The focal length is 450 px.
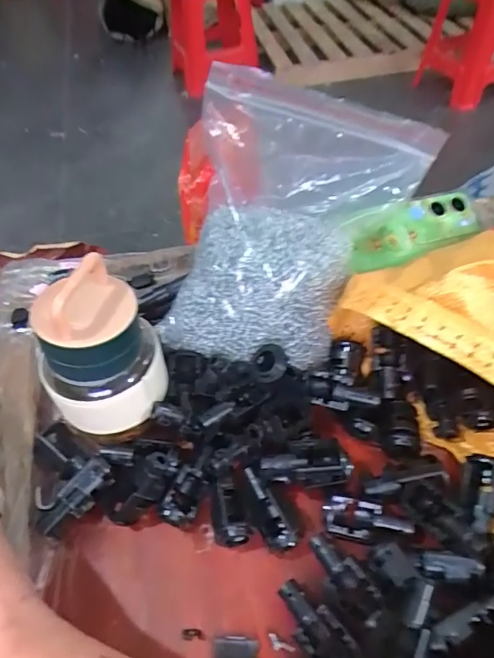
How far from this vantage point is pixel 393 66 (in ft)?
6.861

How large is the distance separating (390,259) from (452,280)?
0.137 metres

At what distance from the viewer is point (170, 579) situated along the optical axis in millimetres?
280

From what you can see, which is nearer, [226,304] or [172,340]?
[226,304]

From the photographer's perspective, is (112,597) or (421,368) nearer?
(112,597)

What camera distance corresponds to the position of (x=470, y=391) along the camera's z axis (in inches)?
11.67

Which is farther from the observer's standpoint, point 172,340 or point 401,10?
point 401,10

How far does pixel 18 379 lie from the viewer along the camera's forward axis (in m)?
0.352

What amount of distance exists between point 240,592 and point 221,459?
0.078 meters

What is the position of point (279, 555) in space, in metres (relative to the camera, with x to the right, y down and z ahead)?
(0.020, 0.141, 0.283)

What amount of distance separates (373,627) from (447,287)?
19.0cm

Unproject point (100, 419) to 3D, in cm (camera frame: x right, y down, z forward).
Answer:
(-9.6, 5.9, 29.7)

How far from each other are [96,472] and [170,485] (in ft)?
0.161

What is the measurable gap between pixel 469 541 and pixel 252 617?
0.428 ft

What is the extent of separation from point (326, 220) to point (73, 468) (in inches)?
9.75

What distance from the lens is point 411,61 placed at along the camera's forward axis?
2099 mm

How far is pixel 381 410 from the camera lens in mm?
320

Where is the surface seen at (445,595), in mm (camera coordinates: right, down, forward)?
(114, 153, 260)

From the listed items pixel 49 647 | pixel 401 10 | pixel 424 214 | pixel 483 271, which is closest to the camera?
pixel 49 647

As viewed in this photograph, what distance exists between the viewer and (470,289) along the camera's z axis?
0.256 metres

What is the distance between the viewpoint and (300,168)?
350mm

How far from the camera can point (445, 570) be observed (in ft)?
0.839

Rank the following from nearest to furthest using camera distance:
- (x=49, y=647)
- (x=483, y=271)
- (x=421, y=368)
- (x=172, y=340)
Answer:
(x=49, y=647) < (x=483, y=271) < (x=421, y=368) < (x=172, y=340)
